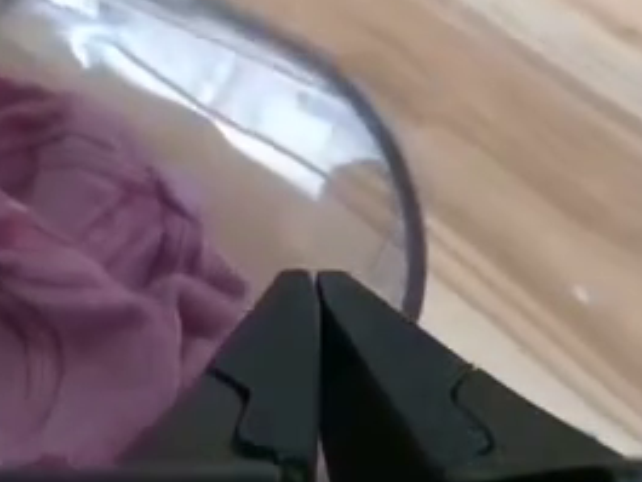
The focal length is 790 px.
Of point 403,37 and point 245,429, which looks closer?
point 245,429

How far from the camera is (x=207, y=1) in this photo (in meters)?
0.208

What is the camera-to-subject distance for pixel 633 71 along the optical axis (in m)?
0.187

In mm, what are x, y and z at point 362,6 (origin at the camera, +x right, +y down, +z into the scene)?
(11, -60, 199)

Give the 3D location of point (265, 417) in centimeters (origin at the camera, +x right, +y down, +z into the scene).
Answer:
(-0.5, 1.4, 6.6)

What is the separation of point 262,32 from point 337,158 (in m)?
0.039

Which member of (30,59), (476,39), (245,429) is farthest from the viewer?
(30,59)

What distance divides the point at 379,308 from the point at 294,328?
0.012 meters

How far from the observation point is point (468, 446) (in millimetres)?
64

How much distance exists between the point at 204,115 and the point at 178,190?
0.88 inches

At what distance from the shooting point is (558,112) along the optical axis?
0.630ft

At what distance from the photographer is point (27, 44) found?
0.222 metres

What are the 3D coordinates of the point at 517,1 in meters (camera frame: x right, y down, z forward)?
(0.047, -0.058, 0.190)

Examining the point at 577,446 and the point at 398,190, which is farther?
the point at 398,190

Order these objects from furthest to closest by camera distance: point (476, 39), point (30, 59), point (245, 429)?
point (30, 59) → point (476, 39) → point (245, 429)

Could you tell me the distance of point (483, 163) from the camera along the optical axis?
19.8 centimetres

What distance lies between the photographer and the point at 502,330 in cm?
20.3

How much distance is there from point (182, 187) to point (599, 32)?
111mm

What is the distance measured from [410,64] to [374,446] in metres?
0.138

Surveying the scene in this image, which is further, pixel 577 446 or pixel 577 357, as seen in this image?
pixel 577 357

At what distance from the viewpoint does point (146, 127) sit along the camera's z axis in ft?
0.712

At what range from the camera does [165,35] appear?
0.695 feet
